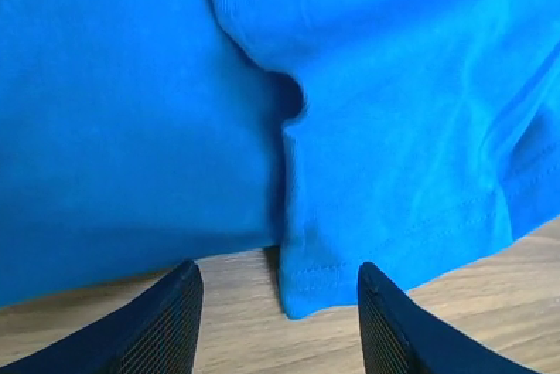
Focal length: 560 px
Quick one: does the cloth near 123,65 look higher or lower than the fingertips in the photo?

In the photo, the cloth near 123,65 appears higher than the fingertips.

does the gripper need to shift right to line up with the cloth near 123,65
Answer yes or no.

No

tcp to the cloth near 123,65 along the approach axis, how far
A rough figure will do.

Around 2 centimetres forward.

